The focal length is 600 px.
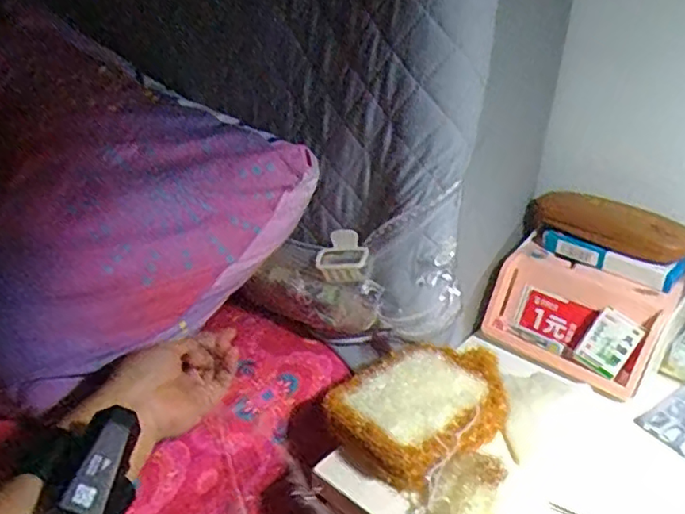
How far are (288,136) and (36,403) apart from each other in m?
0.338

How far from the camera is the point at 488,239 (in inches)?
24.53

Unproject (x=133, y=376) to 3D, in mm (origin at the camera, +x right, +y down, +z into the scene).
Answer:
(-179, 102, 512)

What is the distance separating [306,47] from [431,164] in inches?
6.35

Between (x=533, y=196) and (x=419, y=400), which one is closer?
(x=419, y=400)

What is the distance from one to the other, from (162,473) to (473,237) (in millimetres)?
355

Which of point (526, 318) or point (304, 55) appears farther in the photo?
point (526, 318)

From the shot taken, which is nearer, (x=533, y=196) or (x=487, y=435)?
(x=487, y=435)

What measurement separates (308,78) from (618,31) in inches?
13.93

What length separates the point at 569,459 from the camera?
49.3 cm

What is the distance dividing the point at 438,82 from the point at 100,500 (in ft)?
1.247

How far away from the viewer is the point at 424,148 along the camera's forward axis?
500 mm

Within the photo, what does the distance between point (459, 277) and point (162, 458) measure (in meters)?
0.318

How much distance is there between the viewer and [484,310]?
0.660 metres

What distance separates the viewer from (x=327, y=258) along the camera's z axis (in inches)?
23.02

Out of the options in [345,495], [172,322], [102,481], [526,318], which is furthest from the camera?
[526,318]

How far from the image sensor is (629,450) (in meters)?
0.504

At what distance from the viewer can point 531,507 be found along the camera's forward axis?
1.524 feet

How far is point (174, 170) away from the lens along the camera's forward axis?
0.525 metres

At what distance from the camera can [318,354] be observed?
63.7cm

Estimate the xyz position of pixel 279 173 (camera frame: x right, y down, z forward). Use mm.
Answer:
(-54, -72, 515)

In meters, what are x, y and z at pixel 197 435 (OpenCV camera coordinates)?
(-0.127, 0.156, 0.524)

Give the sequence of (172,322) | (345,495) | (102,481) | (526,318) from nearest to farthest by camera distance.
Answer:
(102,481)
(345,495)
(172,322)
(526,318)
